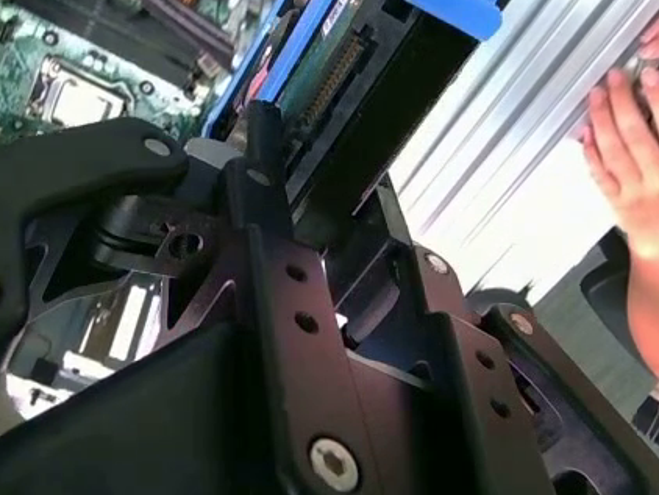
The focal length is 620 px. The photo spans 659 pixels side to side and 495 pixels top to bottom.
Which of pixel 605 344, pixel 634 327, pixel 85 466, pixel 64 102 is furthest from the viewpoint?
pixel 605 344

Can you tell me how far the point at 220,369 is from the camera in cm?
7.9

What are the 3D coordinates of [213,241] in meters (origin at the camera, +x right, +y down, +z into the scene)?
(-0.021, -0.001, 0.111)

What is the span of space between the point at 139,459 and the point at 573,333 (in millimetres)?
1894

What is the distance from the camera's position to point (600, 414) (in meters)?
0.110

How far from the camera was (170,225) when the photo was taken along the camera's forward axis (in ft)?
0.365

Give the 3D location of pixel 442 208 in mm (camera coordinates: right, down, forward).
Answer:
(93, -33, 526)

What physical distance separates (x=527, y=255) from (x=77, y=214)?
0.509m

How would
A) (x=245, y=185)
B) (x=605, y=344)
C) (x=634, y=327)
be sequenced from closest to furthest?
(x=245, y=185) < (x=634, y=327) < (x=605, y=344)

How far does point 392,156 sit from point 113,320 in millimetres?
390

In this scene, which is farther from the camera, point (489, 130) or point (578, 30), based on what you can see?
point (489, 130)

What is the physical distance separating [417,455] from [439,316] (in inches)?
1.13

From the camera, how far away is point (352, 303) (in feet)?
0.443

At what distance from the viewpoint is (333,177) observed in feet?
0.458

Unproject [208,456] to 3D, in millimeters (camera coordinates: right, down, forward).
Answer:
(-13, 23, 68)

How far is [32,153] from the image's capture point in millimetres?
89

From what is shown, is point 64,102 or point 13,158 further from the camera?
point 64,102

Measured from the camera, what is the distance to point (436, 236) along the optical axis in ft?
1.778

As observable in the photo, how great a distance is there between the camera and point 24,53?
40.9 centimetres

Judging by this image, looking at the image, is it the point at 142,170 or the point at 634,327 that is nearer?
the point at 142,170

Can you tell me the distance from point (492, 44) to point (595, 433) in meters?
0.393

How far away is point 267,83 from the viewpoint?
167mm
